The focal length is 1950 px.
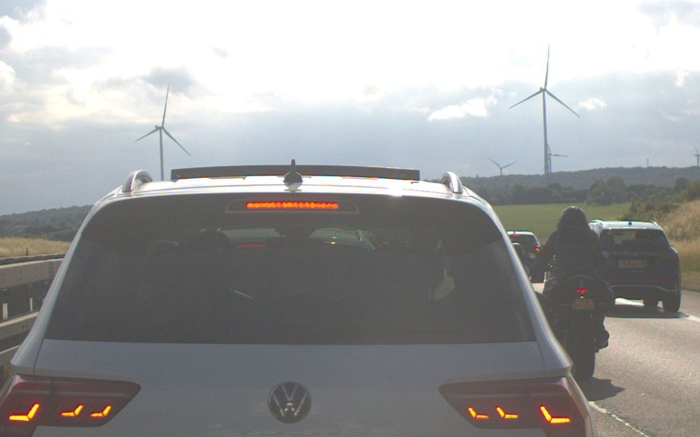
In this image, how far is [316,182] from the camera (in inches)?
261

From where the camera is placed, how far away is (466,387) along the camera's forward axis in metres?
5.05

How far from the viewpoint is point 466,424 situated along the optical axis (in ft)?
16.4

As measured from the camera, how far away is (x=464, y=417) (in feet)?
16.4

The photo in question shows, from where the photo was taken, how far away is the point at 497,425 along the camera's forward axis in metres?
5.07

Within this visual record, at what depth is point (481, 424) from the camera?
5.04m

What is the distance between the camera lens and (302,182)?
665 cm

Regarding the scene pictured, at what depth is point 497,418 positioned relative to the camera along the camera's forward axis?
510 cm

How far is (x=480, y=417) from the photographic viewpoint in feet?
16.6
